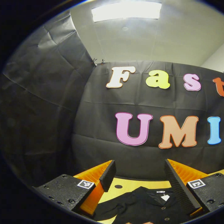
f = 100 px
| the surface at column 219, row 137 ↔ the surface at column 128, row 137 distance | 78.3 cm |
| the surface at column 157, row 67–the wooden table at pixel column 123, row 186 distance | 120.8 cm |
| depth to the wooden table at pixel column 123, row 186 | 47.7 cm |
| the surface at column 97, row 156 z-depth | 76.4 cm |
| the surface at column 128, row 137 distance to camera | 73.0 cm |
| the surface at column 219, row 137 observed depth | 39.8 cm |
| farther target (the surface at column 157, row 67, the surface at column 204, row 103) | the surface at column 157, row 67 |
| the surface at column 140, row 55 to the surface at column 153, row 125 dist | 200.2 cm |
